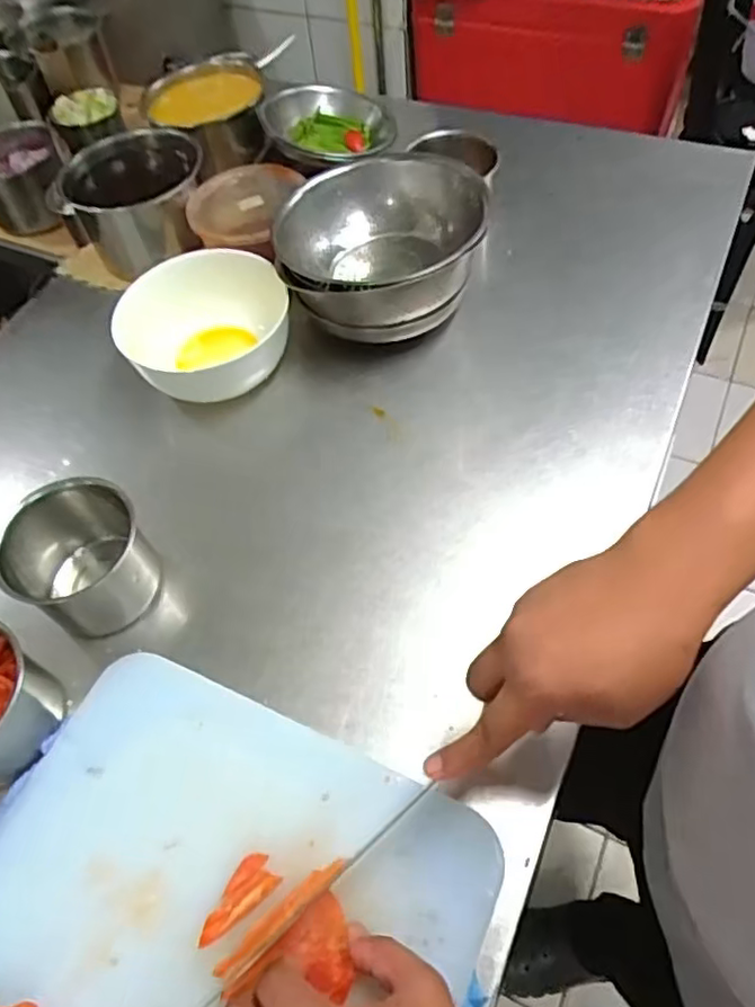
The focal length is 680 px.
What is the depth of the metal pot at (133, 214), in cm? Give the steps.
Opposite edges: (125, 131), (125, 282)
Physical size ≈ 18.8 cm
Size in pixels = 282 - 131 = 151 px
Depth = focal length × physical size / size in pixels = 680 × 18.8 / 151 = 84.7 cm
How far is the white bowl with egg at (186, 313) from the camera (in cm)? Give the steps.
Opposite edges: (110, 325), (289, 325)
Physical size ≈ 19.9 cm
Size in pixels = 289 - 110 = 179 px
Depth = focal length × physical size / size in pixels = 680 × 19.9 / 179 = 75.6 cm
